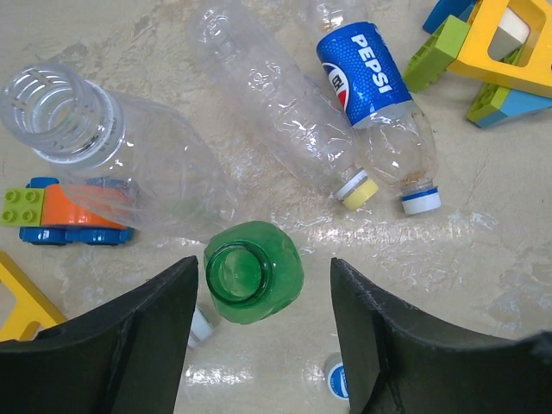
Laterally, the white cap near (202, 329) lies away from the gripper tips by 0.054 m to the left.
For the fingertips to be even with the yellow cap near (368, 189), the arm must advance 0.104 m.
The along-axis distance from the fingertips to the white cap near (202, 329) works out to 0.025 m.
The distance from the fingertips to the green bottle is 0.006 m.
